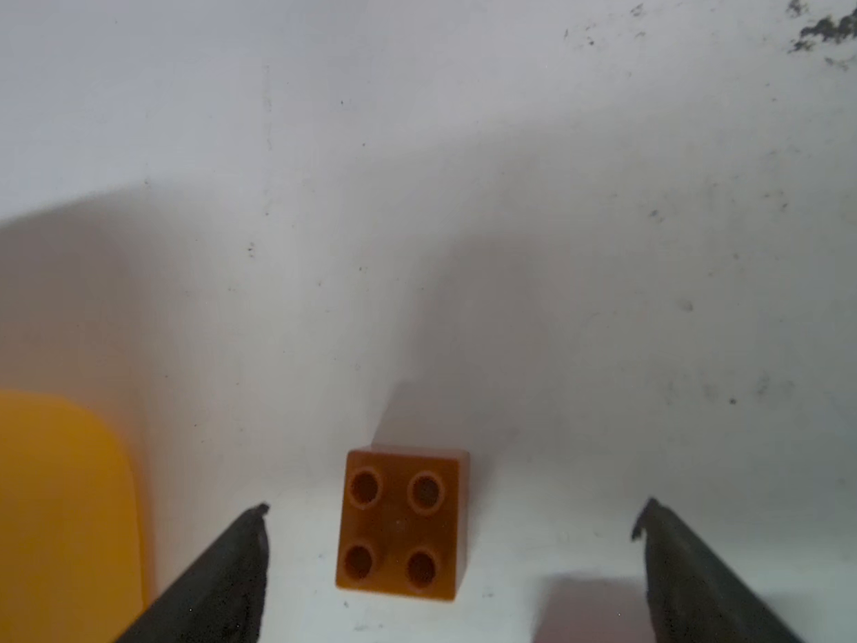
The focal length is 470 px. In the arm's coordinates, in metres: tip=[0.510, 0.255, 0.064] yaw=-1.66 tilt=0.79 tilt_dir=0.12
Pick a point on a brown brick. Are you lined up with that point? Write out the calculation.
Brown brick: pixel (400, 526)
Where the gripper would land if lowered straight down: (489, 501)
Error right in the picture ~ -0.021 m
Error up in the picture ~ -0.004 m
Picture right, in the arm's axes = (cos(yaw), sin(yaw)) = (cos(-1.66), sin(-1.66)) = (-0.089, -0.996)
Picture up, in the arm's axes = (-sin(yaw), cos(yaw)) = (0.996, -0.089)
Move = error right * picture right + error up * picture up = -0.021 * (-0.089, -0.996) + (-0.004) * (0.996, -0.089) = (-0.002, 0.021) m
Goal = tip + move = (0.510, 0.255) + (-0.002, 0.021) = (0.508, 0.276) m
Distance to move = sqrt((-0.002)**2 + 0.021**2) = 0.021 m
Lined up (within 0.02 m)? 0.021 >= 0.02, so no
